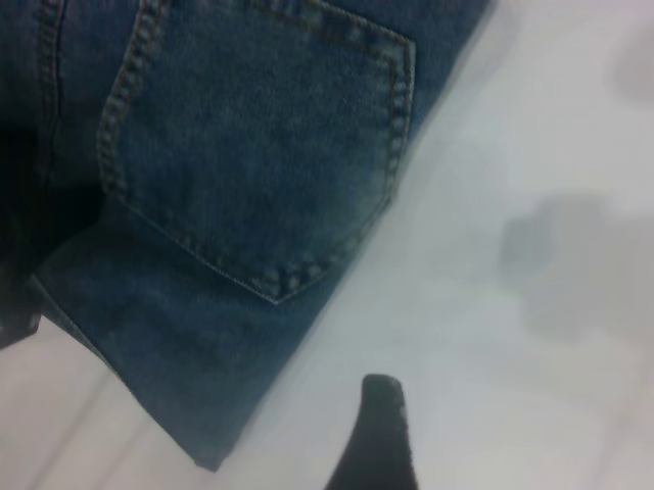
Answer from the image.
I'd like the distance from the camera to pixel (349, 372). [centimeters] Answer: 30
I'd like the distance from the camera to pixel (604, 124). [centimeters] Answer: 24
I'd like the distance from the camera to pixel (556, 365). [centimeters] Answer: 27
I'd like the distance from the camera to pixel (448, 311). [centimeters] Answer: 28
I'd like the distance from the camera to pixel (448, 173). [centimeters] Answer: 26
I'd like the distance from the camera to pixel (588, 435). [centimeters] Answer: 27
